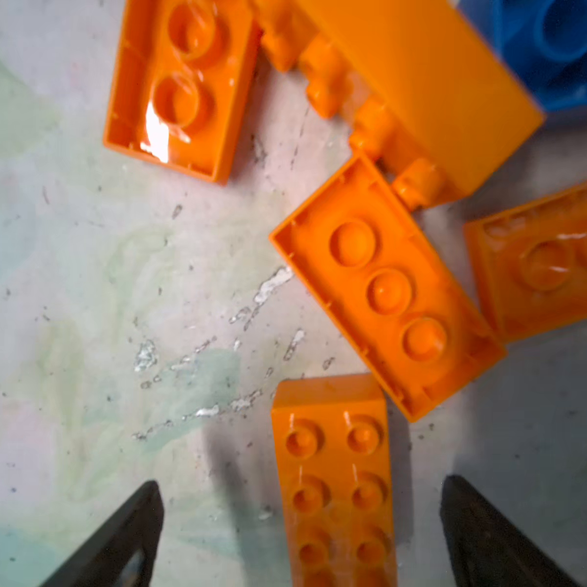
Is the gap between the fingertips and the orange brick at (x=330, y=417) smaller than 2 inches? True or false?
True
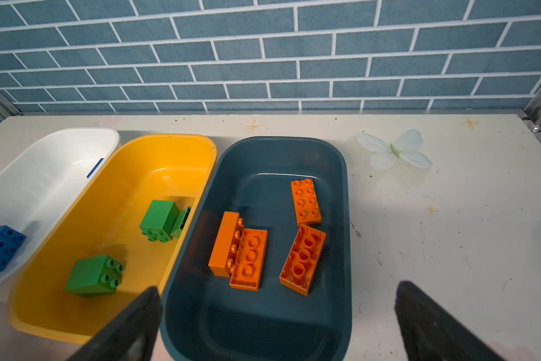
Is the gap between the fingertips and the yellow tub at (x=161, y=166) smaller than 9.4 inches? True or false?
False
